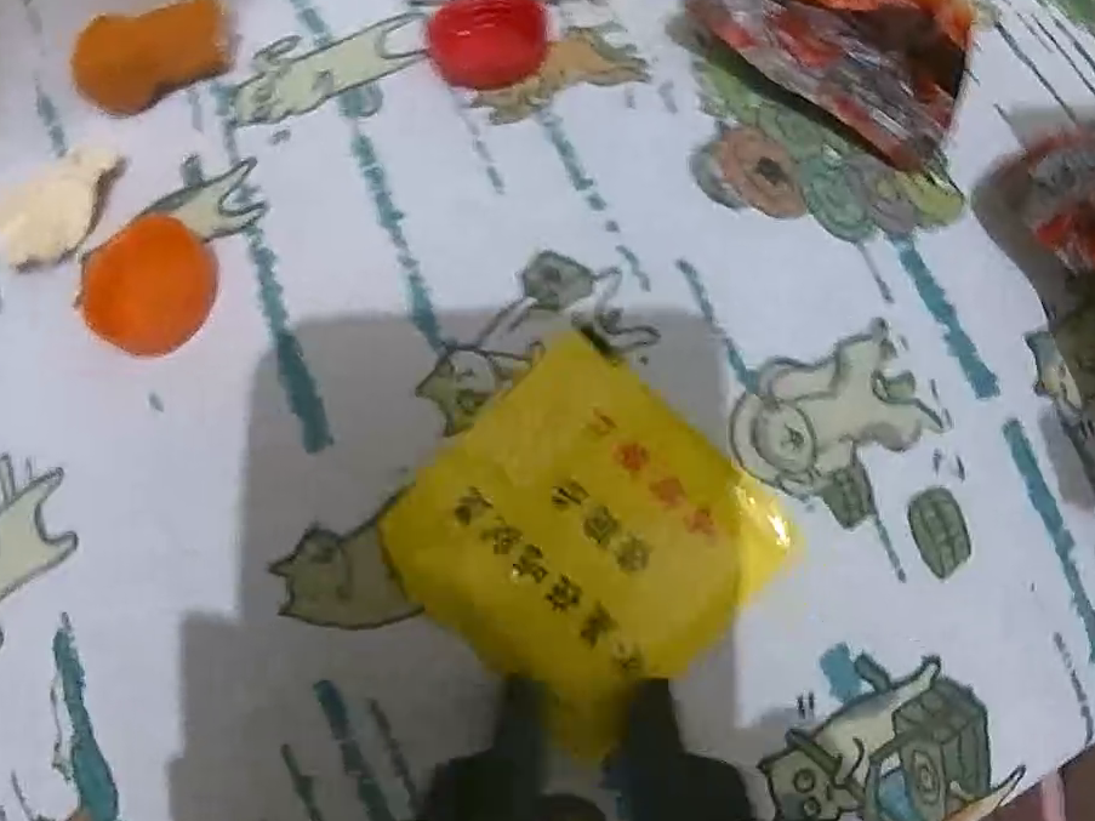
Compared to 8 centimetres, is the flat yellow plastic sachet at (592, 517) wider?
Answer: no
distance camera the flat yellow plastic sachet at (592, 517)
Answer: 0.128 metres
